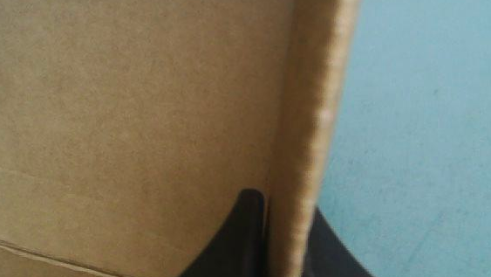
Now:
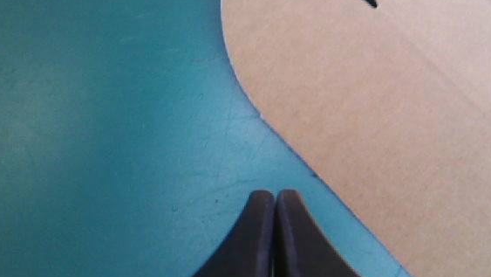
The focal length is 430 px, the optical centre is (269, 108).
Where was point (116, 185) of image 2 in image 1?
out of view
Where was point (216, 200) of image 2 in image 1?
out of view
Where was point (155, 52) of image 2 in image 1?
out of view
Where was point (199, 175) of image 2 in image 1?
out of view
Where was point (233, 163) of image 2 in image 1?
out of view
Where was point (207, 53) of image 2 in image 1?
out of view
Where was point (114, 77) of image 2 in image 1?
out of view
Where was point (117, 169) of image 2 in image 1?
out of view
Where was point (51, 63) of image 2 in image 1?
out of view
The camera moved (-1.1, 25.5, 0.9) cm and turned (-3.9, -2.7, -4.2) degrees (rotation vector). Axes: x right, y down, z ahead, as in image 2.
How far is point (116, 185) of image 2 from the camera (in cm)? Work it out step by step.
Same point in image 1: out of view, so can't triangulate
Estimated depth ≈ 28.5 cm
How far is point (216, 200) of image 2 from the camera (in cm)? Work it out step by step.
Same point in image 1: out of view, so can't triangulate
Estimated depth ≈ 27.9 cm
